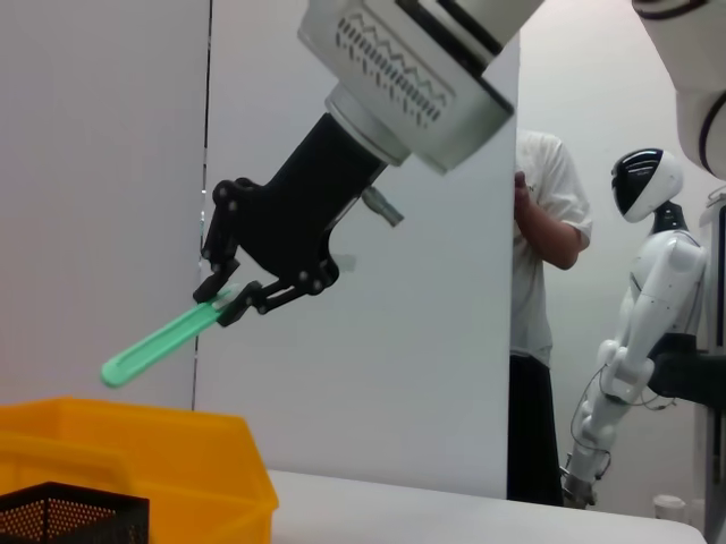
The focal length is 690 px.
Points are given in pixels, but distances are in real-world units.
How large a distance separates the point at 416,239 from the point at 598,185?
72.11 inches

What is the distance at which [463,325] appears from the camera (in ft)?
2.68

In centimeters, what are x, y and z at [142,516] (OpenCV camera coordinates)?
(-10.7, 12.2, 35.2)

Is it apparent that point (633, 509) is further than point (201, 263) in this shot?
Yes

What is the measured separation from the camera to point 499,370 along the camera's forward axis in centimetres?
80.7

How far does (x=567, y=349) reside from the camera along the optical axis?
95.59 inches

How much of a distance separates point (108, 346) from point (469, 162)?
456 mm

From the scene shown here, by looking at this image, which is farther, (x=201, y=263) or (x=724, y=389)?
(x=724, y=389)

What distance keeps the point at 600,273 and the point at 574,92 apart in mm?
661

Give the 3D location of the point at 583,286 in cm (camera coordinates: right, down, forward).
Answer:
(79.5, 4.0, 242.2)

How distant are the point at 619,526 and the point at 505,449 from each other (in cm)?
15.1

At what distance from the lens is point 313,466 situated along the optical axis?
85.3 centimetres

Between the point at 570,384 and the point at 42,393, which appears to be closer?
the point at 42,393

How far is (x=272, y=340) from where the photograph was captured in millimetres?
872

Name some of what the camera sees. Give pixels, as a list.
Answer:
- flat green art knife (165, 338)

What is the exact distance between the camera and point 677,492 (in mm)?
2180

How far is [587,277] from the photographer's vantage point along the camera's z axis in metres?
2.42

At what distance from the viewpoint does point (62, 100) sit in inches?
26.72
